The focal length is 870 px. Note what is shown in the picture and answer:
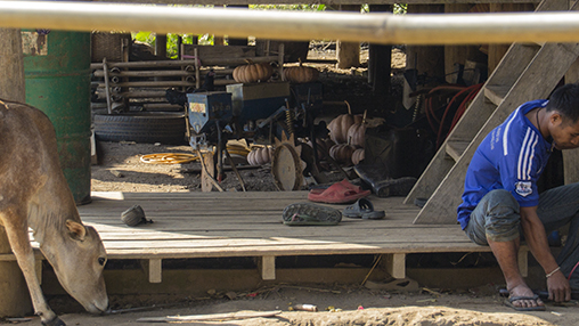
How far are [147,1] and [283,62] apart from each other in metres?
7.34

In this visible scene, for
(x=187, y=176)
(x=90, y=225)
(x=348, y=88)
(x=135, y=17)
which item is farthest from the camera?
(x=348, y=88)

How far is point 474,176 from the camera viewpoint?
604 cm

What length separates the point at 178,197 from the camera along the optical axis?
778 centimetres

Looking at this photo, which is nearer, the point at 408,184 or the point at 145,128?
the point at 408,184

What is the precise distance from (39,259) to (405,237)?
103 inches

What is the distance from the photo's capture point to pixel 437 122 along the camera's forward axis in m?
8.72

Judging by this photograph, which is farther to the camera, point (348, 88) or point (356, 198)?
point (348, 88)

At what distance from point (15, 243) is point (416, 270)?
9.81 feet

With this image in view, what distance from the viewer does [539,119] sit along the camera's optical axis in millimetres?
5622

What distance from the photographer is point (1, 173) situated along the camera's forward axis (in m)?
5.38

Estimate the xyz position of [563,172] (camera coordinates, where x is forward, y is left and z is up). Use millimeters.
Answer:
(7998, -2528, -88)

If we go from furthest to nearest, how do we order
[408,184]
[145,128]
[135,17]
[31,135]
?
1. [145,128]
2. [408,184]
3. [31,135]
4. [135,17]

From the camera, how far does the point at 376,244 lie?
6160mm

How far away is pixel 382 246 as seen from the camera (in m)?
6.12

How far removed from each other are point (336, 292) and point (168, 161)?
5.24m

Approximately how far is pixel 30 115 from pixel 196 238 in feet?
5.00

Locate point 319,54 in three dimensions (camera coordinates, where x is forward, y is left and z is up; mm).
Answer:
(23813, -833, 2998)

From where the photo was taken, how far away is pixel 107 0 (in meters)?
7.70

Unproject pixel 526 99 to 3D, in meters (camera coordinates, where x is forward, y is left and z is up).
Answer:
(6.65, -1.82, 0.49)

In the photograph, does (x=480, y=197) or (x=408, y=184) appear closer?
(x=480, y=197)

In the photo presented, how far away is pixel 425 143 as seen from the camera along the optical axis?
8722 millimetres

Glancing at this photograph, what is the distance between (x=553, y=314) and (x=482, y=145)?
1201mm
